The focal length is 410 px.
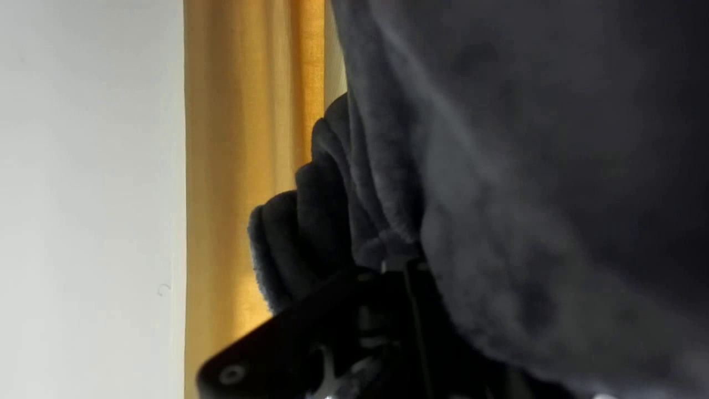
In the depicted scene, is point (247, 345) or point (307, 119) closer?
point (247, 345)

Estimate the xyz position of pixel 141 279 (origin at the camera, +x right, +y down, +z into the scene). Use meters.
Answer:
(-0.515, 0.187, 0.969)

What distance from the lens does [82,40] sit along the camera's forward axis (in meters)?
0.953

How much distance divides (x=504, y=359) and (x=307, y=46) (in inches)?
35.89

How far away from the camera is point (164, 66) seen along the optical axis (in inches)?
37.55

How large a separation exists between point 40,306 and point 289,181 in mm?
674

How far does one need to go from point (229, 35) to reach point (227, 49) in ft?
0.104

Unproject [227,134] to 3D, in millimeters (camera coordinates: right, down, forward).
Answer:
(-285, -145, 889)

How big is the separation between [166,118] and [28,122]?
1.046 ft

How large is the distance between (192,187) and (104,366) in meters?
0.518

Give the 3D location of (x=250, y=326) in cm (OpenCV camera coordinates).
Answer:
(-23.7, 27.7, 89.8)

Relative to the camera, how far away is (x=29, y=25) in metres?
0.950

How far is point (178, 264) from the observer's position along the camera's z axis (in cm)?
94.3

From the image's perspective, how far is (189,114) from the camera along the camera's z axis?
849 millimetres

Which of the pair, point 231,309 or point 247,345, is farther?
point 231,309

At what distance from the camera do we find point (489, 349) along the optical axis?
0.092 meters

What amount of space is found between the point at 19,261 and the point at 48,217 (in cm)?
12.6

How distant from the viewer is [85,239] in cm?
96.0

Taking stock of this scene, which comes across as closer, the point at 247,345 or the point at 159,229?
the point at 247,345

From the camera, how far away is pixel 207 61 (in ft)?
2.891

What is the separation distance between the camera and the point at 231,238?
0.878 m
